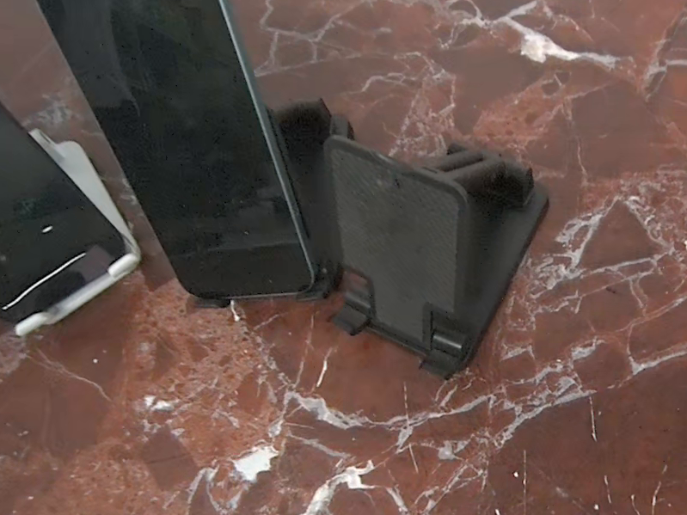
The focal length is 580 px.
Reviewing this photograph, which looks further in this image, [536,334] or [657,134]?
[657,134]

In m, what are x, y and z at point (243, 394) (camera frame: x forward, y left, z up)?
(0.329, 0.049, -0.069)

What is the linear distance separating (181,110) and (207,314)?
116mm

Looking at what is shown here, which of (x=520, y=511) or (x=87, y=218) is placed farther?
(x=87, y=218)

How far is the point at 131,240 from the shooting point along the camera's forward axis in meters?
0.391

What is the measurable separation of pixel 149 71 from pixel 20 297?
0.153m

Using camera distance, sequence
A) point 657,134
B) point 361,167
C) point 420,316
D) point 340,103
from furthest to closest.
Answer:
point 340,103
point 657,134
point 420,316
point 361,167

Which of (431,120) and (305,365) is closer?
(305,365)

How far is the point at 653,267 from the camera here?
0.285 m

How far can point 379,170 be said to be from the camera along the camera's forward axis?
0.804 ft

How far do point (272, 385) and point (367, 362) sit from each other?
51 mm

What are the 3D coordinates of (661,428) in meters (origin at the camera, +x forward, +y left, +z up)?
(0.246, -0.151, -0.077)

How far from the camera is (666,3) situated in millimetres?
366

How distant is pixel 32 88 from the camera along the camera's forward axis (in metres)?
0.498

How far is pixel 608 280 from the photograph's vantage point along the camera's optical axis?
29.0 cm

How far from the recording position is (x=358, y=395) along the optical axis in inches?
12.10

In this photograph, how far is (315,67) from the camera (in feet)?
1.408

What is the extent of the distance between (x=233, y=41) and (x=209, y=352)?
158 mm

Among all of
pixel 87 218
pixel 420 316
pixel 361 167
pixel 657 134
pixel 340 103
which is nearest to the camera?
pixel 361 167

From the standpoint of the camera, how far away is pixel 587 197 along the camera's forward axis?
0.318 metres

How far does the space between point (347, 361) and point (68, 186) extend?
162mm

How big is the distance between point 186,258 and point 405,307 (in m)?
0.116

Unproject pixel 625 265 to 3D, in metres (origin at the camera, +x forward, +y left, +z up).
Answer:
(0.291, -0.151, -0.003)
